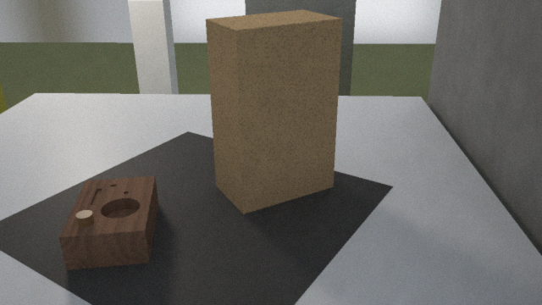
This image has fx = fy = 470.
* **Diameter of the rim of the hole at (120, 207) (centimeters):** 4
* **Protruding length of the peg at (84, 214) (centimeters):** 1
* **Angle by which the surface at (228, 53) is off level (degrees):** 90
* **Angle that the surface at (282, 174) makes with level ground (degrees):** 90
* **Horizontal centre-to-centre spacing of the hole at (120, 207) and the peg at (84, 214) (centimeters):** 4
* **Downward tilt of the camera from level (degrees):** 25
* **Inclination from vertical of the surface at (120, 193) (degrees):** 88
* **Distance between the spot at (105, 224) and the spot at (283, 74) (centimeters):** 26
